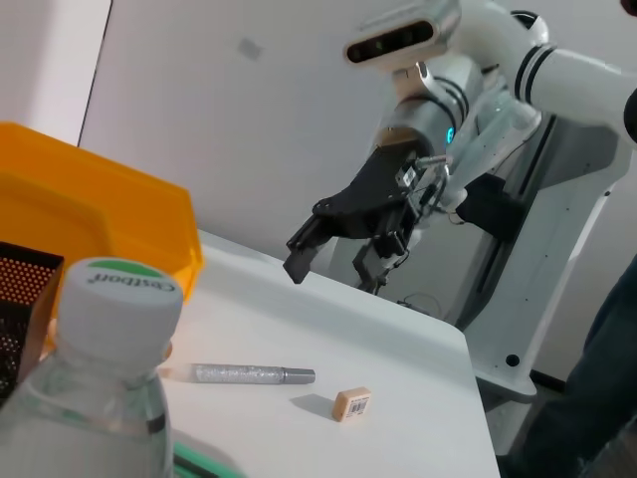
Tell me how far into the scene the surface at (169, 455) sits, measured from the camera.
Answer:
0.185 metres
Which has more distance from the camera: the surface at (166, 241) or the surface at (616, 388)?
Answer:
the surface at (616, 388)
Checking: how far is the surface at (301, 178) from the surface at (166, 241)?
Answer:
0.361 metres
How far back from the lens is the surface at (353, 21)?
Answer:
0.813 metres
